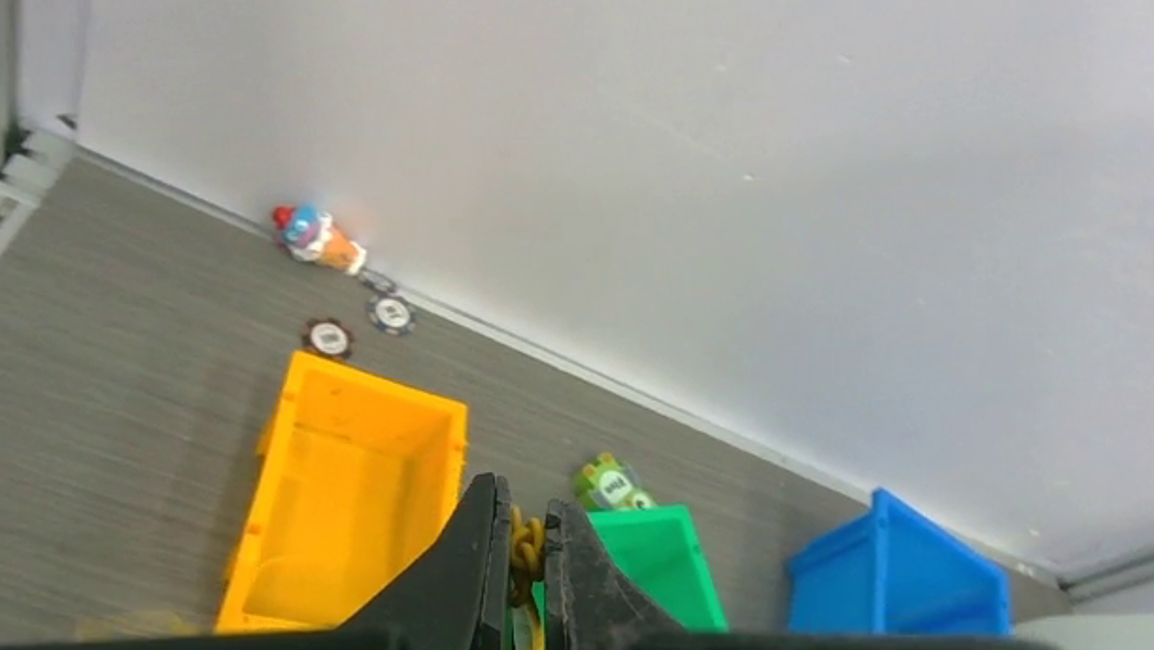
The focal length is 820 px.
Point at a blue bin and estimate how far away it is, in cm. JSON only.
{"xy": [945, 592], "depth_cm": 72.9}
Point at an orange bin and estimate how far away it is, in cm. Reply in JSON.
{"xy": [361, 444], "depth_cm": 58.5}
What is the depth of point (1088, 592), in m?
0.972
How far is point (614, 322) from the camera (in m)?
0.710
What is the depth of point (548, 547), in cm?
11.5
